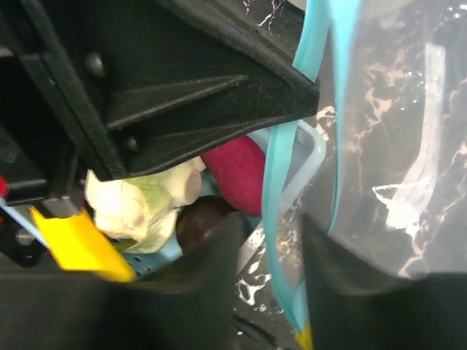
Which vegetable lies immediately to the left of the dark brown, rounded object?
The cauliflower
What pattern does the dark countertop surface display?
Pale, marble-like veining
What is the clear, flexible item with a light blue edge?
It appears to be a clear plastic bag with a light blue zip seal.
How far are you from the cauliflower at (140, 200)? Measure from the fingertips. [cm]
I estimate 13.0 centimeters.
